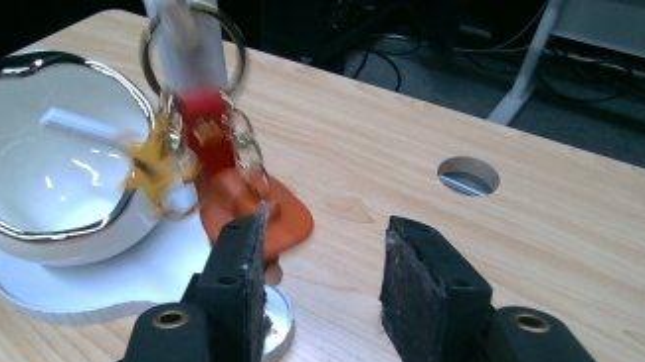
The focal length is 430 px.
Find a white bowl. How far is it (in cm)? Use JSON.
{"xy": [32, 177], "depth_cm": 29.8}
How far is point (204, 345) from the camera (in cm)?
6.4
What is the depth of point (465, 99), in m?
1.540
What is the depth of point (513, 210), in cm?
33.2
